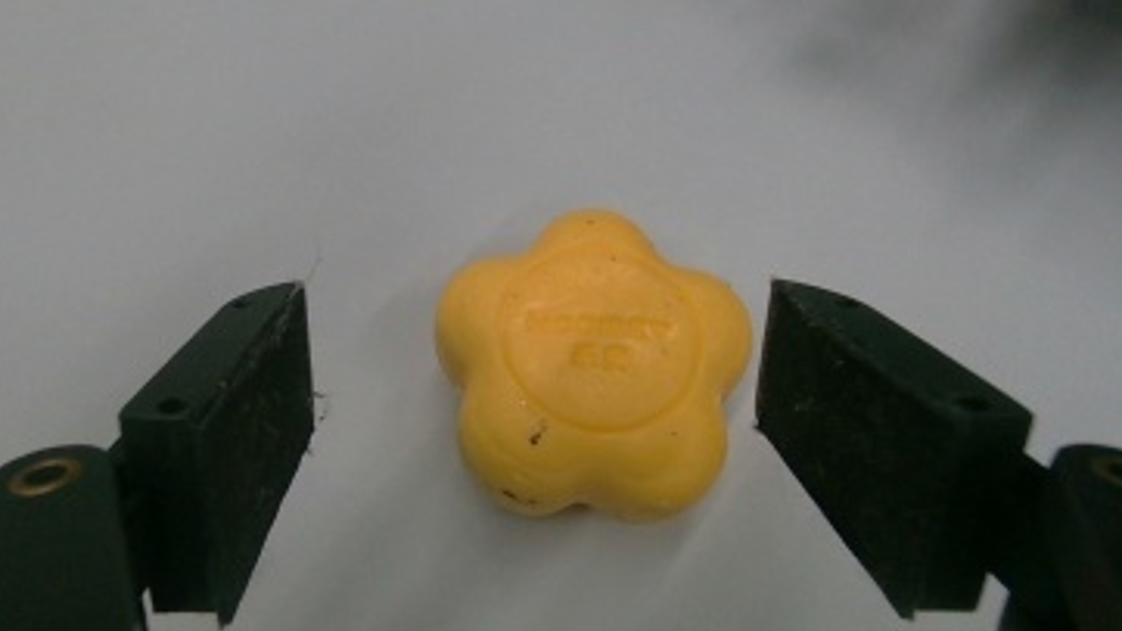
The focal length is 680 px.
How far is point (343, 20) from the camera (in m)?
0.22
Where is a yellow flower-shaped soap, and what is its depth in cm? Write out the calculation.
Location: (592, 337)
Edge pixels: (441, 359), (739, 369)
Apparent size = sqrt((739 - 441)**2 + (369 - 359)**2) = 298 px
Real size ~ 5.9 cm
Distance from the camera = focal length * real size / apparent size = 680 * 5.9 / 298 = 13.5 cm
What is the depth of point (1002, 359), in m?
0.16
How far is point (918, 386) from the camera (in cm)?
7.1
